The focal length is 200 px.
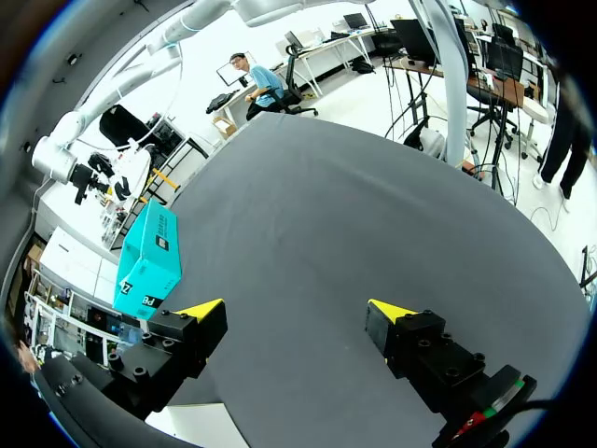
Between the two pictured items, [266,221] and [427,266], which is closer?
[427,266]

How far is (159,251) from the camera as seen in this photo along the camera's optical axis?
1.687 feet

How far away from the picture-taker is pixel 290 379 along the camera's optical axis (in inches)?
9.96

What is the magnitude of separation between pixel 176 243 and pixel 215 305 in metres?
0.68

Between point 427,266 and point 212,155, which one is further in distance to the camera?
point 212,155

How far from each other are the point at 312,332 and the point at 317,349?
3.0 centimetres

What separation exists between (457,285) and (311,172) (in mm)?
405

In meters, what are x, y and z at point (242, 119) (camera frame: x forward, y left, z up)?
(2.749, 0.867, 1.753)

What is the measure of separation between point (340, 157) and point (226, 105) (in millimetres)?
2446

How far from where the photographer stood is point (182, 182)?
3.01 m

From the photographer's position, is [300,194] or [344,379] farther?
[300,194]

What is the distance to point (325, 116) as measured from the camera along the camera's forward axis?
7.079ft

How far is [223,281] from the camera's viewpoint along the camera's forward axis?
0.43 m

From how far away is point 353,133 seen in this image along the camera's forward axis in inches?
19.22

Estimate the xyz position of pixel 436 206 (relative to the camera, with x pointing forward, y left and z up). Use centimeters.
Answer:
(28.3, -24.6, 3.9)

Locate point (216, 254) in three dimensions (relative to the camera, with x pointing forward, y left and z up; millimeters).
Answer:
(497, 215, -69)

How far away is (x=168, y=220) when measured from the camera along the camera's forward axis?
69.2 cm

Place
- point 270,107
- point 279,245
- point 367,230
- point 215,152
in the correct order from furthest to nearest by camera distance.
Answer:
point 270,107, point 215,152, point 279,245, point 367,230

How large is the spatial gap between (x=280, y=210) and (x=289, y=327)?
0.26 meters

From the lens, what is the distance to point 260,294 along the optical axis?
1.206ft

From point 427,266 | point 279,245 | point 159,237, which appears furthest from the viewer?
point 159,237

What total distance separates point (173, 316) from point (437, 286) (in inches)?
12.13

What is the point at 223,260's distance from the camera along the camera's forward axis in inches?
18.51
